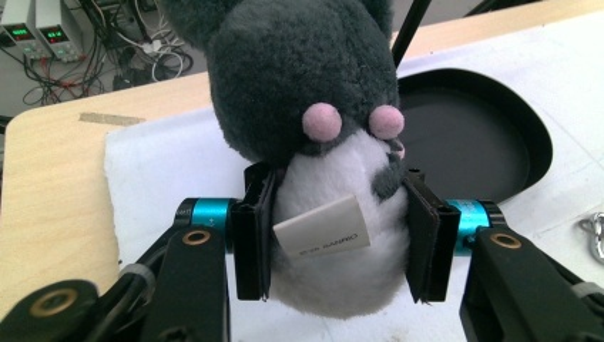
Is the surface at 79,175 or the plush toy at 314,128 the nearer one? plush toy at 314,128
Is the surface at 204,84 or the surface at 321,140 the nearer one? surface at 321,140
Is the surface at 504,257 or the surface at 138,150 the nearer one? surface at 504,257
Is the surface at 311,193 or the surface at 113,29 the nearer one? surface at 311,193
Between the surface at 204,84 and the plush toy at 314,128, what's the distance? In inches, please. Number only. 13.0
